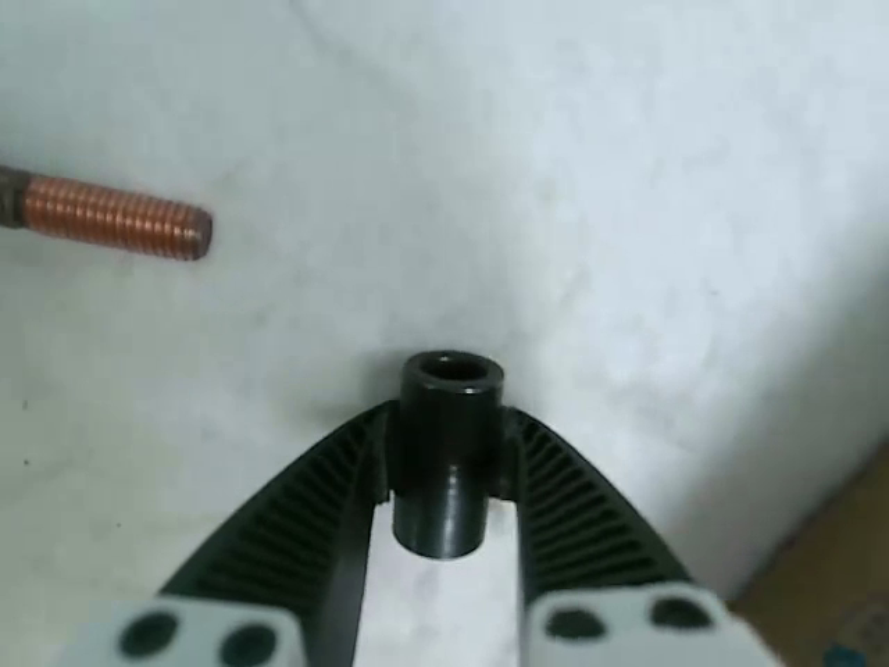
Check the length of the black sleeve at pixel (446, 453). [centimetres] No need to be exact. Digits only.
4
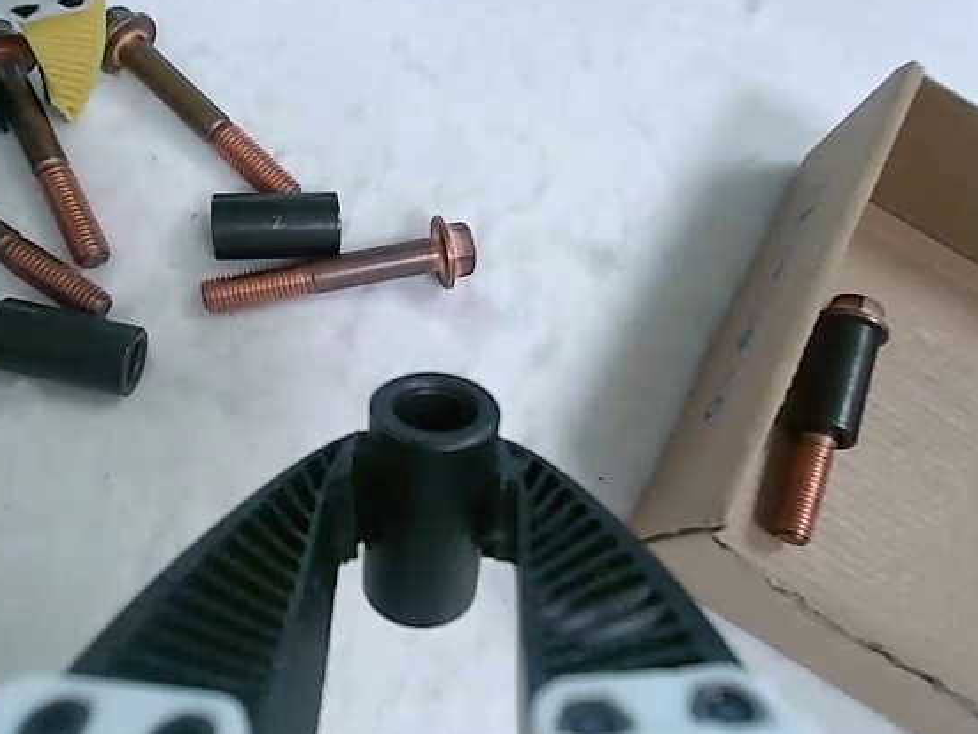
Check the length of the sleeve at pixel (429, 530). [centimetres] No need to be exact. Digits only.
4
